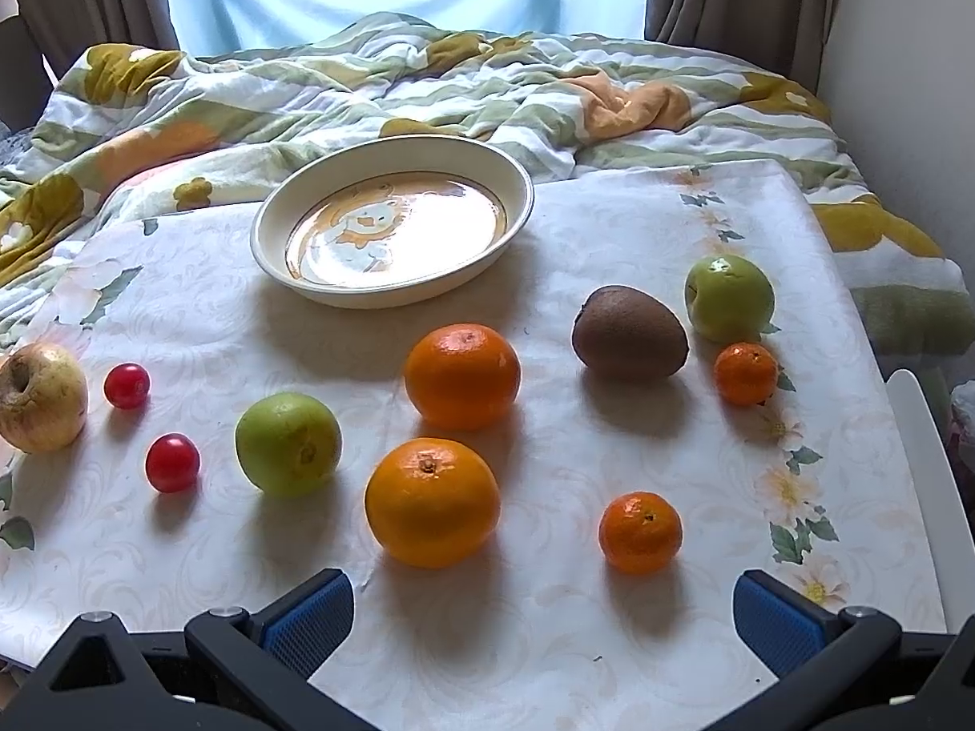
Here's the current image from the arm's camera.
[INFO] the kiwi width across: 0.06 metres
[INFO] farther target (the white bowl, the kiwi): the white bowl
[INFO] real distance the white bowl at pixel (x=350, y=264) to the kiwi at pixel (x=626, y=333): 0.20 metres
